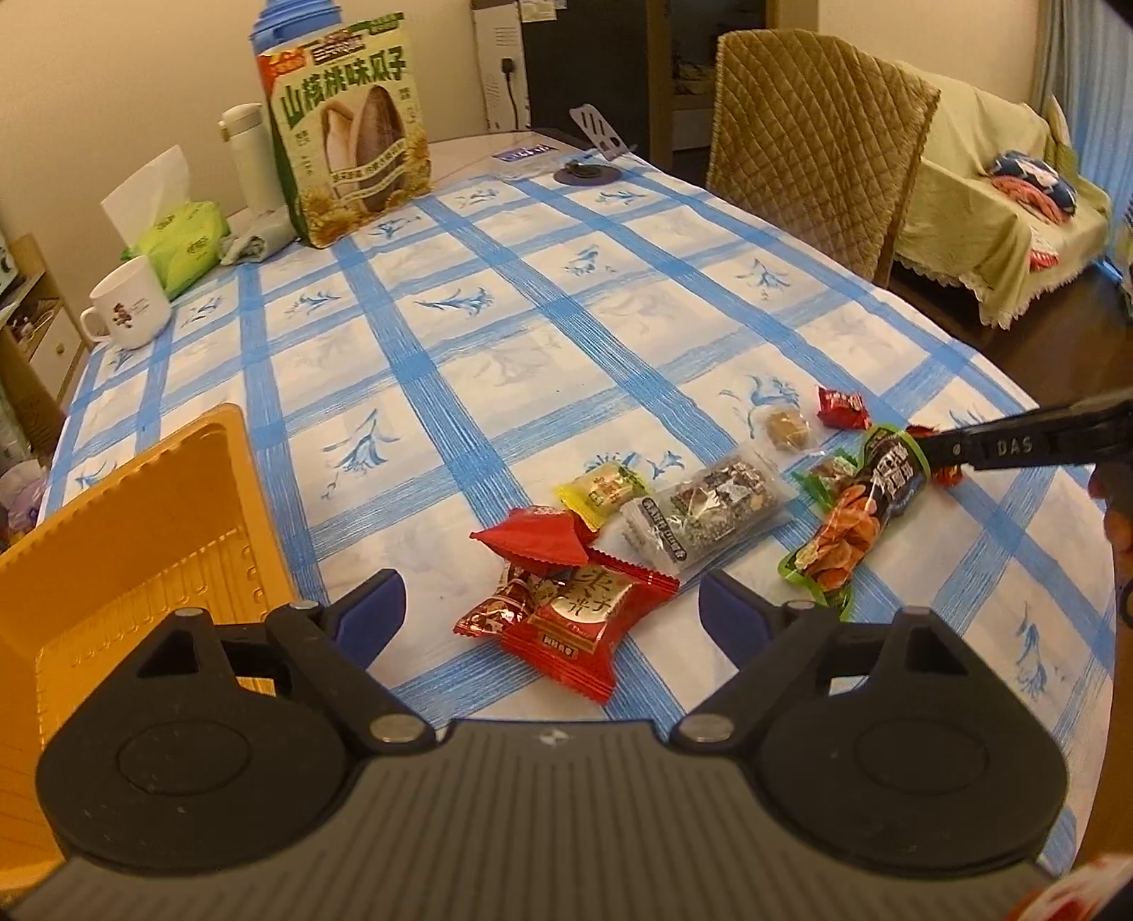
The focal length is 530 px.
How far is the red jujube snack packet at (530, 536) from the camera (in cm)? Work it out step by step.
Physical size ≈ 4.0 cm
Edges: (493, 526), (586, 552)
Size in the image = √((586 − 493)² + (552 − 526)²) = 97 px
Distance from the camera = focal length × physical size / size in the image = 530 × 4.0 / 97 = 21.9 cm
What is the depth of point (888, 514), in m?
0.220
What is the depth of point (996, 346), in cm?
136.7
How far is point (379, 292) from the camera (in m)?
0.442
